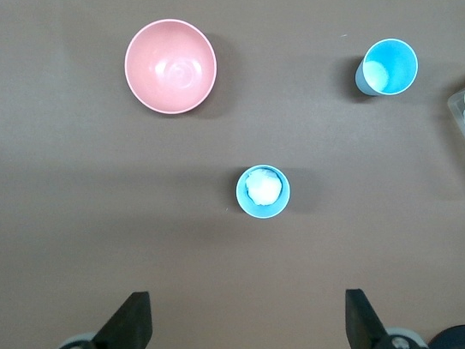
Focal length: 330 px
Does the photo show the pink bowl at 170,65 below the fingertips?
No.
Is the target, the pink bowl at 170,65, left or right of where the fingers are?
Left.
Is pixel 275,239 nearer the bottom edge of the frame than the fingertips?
No.
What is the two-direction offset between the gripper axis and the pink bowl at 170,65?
Left: 14.1 centimetres, up: 18.5 centimetres.
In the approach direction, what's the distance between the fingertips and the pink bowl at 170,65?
Approx. 37.3 centimetres.
